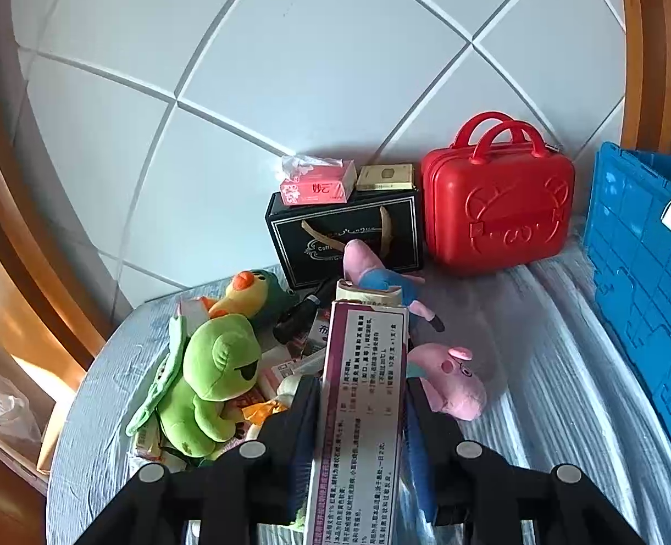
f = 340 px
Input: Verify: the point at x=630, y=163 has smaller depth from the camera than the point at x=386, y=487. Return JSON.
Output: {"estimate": false}
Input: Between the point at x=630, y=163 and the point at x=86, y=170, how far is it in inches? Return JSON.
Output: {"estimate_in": 39.5}
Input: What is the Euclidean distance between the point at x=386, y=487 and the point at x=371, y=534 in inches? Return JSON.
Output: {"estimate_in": 0.7}
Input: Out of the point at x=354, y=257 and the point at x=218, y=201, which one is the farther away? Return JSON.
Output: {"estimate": "point at x=218, y=201"}
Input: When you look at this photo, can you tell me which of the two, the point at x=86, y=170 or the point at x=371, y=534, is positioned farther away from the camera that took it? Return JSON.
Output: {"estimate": "point at x=86, y=170"}
